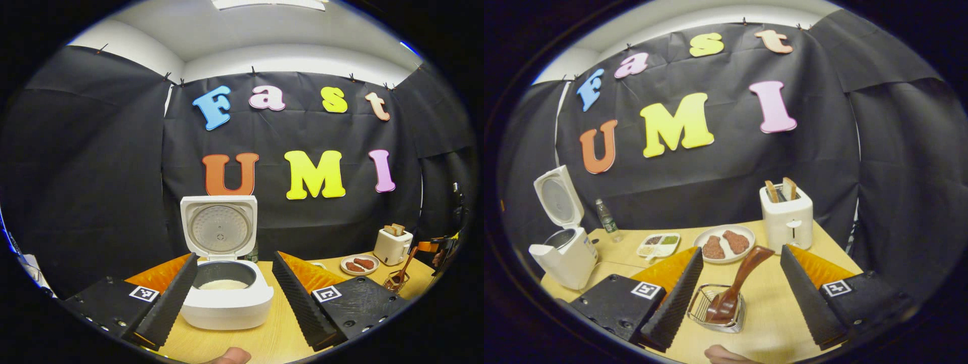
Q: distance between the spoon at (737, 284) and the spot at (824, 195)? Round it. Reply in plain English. approx 73 centimetres
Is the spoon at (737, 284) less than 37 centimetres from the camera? yes
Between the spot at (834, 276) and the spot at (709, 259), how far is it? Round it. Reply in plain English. Roughly 42 centimetres in a straight line.
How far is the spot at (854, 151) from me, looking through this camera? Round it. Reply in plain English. It's roughly 63 centimetres from the lens.
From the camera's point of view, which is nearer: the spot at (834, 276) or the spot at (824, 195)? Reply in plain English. Going with the spot at (834, 276).
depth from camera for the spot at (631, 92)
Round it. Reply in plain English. Approximately 64 centimetres.
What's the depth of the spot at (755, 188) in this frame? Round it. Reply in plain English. Maybe 72 centimetres.
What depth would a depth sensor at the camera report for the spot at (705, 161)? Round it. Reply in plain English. Close to 71 centimetres.
